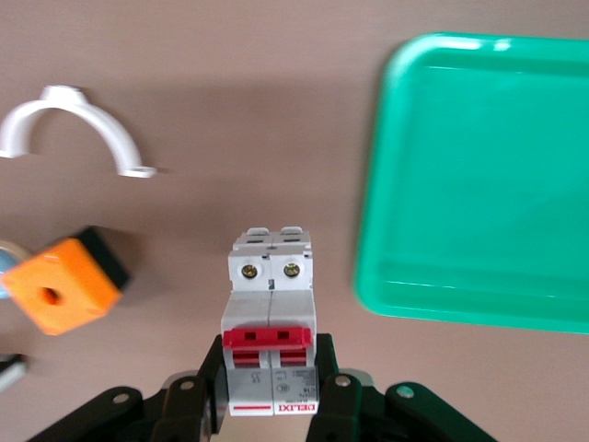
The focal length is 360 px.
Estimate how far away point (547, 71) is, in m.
0.291
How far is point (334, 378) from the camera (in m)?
0.117
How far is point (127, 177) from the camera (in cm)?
35.7
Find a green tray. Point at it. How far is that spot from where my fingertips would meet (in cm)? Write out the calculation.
Where the fingertips would meet: at (273, 352), depth: about 16.4 cm
Green tray: at (478, 183), depth: about 33.6 cm
Forward = object depth - fingertip depth = 33.6 - 16.4 = 17.2 cm
Right of the fingertips: about 18.3 cm
Down from the fingertips: about -9.6 cm
Total distance = sqrt(forward^2 + right^2 + down^2) = sqrt(17.2^2 + 18.3^2 + (-9.6)^2) = 26.9 cm
